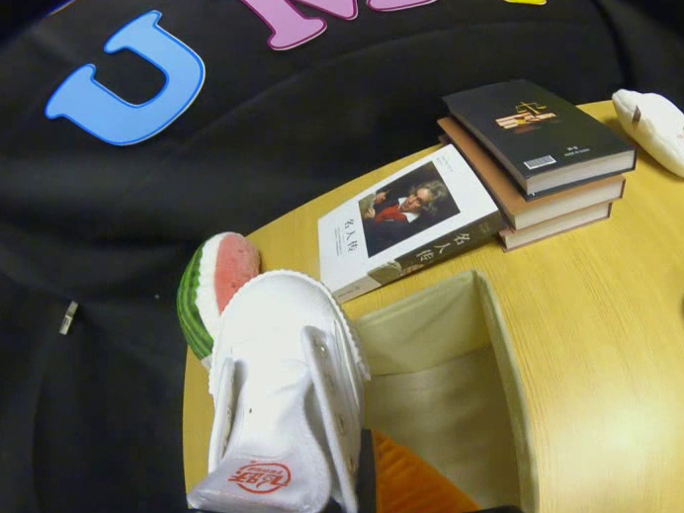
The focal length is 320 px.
Is point <475, 276> or point <548, 230> the nearer one? Answer in a sentence. -> Checking point <475, 276> against point <548, 230>, the one with less depth is point <475, 276>.
Checking: how far is the worktop seen at <631, 285> from my camera right now? Use cm. Answer in a sentence. -> The camera depth at the worktop seen at <631, 285> is 26.5 cm.
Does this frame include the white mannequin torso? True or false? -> false
